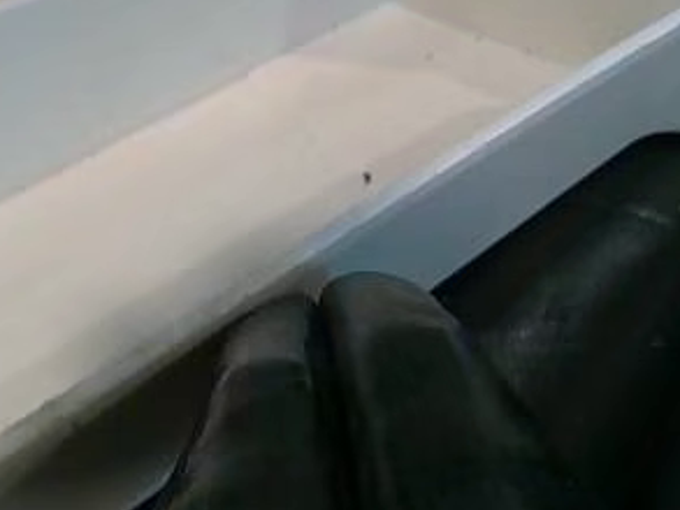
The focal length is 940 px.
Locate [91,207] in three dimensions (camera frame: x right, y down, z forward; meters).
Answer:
(-0.037, -0.007, 0.136)

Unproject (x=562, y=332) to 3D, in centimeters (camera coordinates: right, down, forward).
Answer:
(3.1, 1.1, 13.7)

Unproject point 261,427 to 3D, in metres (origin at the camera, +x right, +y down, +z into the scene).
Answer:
(-0.006, 0.012, 0.067)

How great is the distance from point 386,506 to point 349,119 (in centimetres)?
9.8

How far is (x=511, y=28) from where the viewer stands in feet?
0.54

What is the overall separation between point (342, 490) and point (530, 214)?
8.1cm

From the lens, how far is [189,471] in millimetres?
68

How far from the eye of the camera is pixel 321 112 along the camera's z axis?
0.502 ft

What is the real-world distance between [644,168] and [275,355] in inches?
3.94

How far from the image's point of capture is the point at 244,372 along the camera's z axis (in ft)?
0.24

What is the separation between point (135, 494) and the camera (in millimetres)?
99

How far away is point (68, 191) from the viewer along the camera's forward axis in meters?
0.14

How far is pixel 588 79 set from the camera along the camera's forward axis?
0.12 metres

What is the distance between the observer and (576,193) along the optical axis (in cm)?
15.2

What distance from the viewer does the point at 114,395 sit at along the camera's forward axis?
8.0cm
